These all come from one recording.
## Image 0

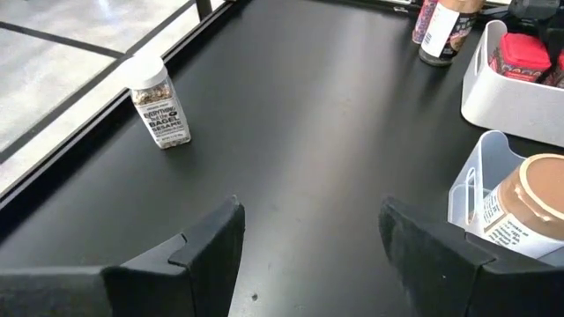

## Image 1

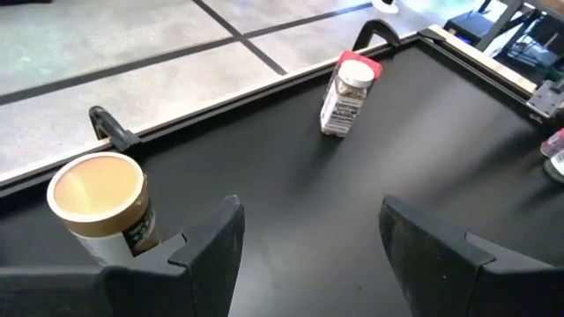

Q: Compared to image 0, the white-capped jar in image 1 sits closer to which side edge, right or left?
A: Right.
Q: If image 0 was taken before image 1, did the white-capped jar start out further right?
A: No.
